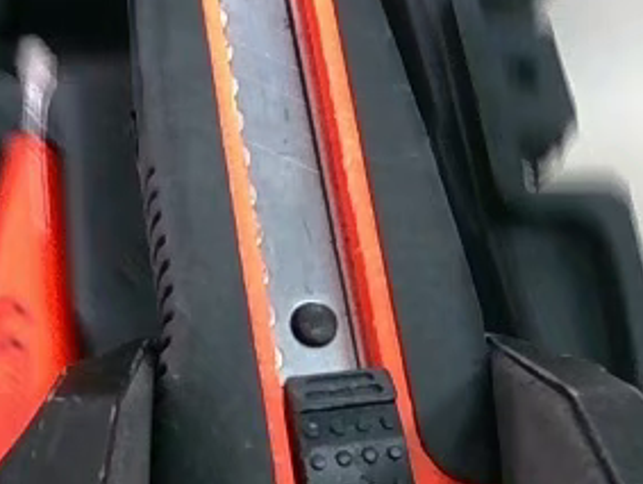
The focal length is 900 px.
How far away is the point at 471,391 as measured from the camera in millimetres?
101

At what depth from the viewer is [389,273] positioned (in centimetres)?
10.7

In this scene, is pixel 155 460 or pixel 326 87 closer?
pixel 155 460

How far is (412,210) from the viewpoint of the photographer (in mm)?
113

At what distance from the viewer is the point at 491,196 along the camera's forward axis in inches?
4.38

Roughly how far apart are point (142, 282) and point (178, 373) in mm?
13

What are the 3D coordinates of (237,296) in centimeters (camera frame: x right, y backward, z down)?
(-1.0, -10.3, 0.6)

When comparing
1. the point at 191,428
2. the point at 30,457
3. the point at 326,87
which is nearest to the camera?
the point at 30,457

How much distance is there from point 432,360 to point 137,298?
0.04 meters

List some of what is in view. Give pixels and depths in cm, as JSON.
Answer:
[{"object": "black-and-orange utility knife", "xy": [285, 232], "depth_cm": 11.2}]

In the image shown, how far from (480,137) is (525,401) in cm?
3.7

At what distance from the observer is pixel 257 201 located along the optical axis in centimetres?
11.3

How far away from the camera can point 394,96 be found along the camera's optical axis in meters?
0.12

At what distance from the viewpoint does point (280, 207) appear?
0.11 metres

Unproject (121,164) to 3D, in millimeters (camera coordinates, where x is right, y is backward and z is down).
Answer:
(-25, -113, -10)

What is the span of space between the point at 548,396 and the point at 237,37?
0.07 meters

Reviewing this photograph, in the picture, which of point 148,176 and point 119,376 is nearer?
point 119,376

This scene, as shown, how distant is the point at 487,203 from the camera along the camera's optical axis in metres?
0.11
